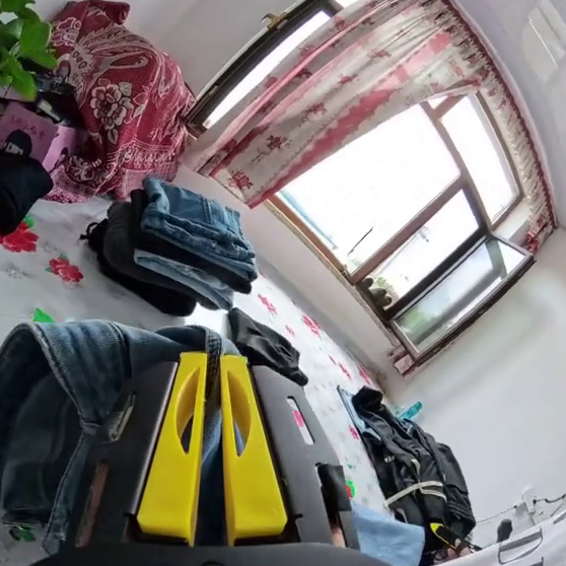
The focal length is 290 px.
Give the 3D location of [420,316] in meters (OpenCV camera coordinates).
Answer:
(1.556, 0.307, 3.074)

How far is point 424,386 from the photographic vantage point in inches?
103.93

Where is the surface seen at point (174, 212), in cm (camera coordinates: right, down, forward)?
(-26.8, -19.2, 70.3)

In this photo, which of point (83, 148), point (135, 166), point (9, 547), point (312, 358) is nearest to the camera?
point (9, 547)

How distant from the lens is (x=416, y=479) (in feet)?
3.201

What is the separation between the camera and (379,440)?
1205 mm

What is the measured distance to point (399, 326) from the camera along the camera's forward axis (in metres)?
3.052

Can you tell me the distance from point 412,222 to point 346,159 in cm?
85.5

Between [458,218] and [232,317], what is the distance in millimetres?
2833

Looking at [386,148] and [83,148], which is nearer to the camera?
[83,148]

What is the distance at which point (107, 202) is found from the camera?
99.5 cm

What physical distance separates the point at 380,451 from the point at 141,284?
125.5cm

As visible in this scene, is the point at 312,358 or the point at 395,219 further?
the point at 395,219

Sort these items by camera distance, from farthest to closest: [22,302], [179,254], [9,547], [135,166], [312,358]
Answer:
1. [312,358]
2. [135,166]
3. [179,254]
4. [22,302]
5. [9,547]

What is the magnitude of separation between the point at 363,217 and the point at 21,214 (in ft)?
8.652

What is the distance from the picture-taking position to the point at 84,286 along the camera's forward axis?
1.789ft

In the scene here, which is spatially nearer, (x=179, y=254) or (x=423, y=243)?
(x=179, y=254)

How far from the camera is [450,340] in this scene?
2.520 meters

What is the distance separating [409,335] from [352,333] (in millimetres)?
795

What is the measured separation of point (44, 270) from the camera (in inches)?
18.59

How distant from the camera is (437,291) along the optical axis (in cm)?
299.0

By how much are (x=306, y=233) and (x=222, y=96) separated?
1.185 meters

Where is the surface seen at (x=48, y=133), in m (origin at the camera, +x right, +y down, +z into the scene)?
(-0.609, -0.475, 0.581)
